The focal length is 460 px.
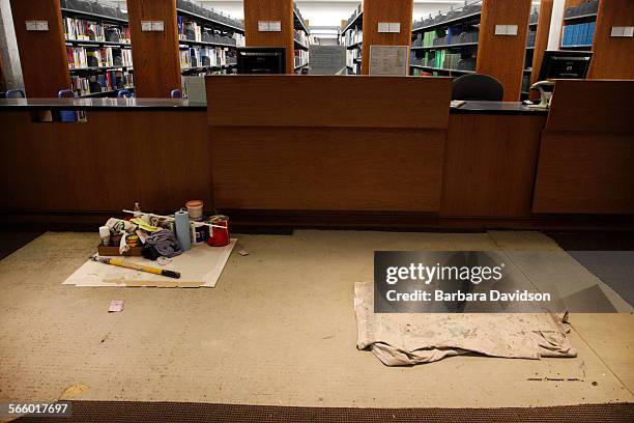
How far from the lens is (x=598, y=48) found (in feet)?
19.0

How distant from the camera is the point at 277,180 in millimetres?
3150

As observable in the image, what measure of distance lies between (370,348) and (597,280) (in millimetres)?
1442

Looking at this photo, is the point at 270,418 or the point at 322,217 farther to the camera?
the point at 322,217

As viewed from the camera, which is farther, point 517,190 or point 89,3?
point 89,3

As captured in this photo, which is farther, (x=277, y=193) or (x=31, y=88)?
(x=31, y=88)

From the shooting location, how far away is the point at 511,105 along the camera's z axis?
3389mm

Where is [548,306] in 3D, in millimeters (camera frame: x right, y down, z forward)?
(1119, 458, 2230)

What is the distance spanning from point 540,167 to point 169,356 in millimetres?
2560

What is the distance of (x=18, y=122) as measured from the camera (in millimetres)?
3139

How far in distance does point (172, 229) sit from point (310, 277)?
942 mm

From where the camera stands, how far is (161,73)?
563 cm

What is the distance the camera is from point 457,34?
7406 mm

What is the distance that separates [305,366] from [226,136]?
1.77 meters

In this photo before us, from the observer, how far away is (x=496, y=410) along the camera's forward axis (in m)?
1.57

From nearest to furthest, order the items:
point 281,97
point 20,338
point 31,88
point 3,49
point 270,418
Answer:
1. point 270,418
2. point 20,338
3. point 281,97
4. point 31,88
5. point 3,49

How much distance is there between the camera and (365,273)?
8.54ft

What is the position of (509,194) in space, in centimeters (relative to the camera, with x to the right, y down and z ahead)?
(133, -12, 319)

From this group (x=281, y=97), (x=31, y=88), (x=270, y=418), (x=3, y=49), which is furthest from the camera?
(x=3, y=49)

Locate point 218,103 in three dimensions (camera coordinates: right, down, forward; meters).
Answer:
(-0.64, -0.70, 2.99)

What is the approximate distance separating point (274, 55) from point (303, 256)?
1.61 metres

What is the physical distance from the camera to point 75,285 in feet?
7.97

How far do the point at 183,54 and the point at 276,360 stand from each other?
19.2ft
